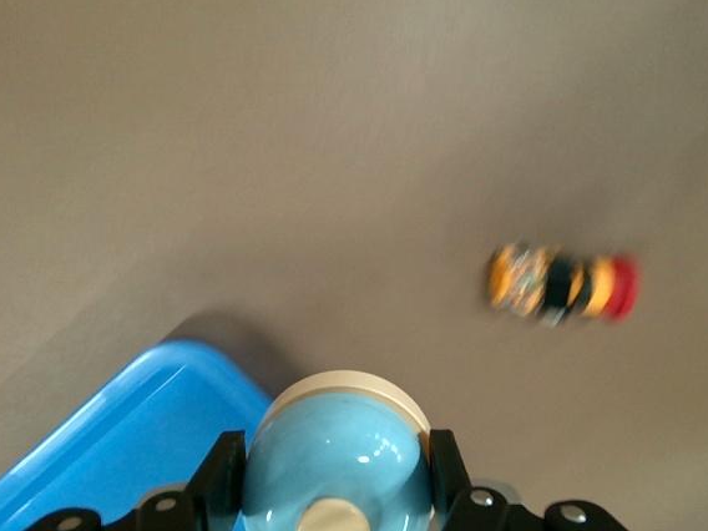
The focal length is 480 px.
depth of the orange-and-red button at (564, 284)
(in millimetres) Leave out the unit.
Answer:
266
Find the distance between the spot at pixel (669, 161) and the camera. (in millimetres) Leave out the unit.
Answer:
286
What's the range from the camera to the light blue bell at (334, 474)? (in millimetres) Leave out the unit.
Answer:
124
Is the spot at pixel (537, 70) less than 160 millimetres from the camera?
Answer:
no
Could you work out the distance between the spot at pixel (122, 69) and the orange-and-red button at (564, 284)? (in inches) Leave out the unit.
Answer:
10.7
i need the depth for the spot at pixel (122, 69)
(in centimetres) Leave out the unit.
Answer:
26.8
